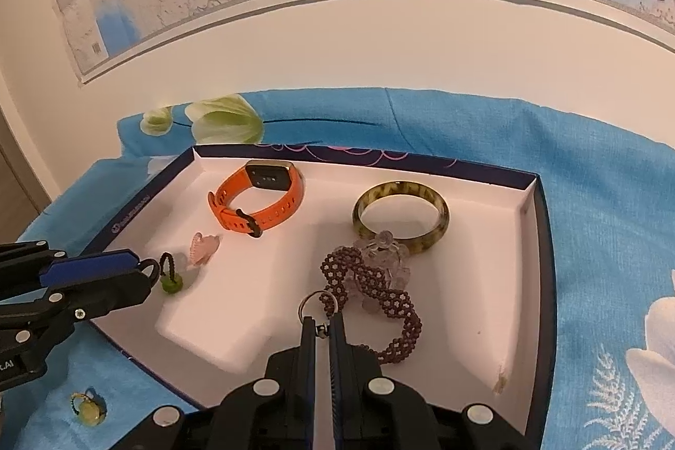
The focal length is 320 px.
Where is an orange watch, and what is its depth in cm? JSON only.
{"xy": [269, 174], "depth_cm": 23.8}
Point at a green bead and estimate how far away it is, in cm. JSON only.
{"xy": [171, 285], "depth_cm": 19.0}
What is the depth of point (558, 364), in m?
0.114
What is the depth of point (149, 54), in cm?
33.9
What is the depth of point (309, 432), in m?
0.070
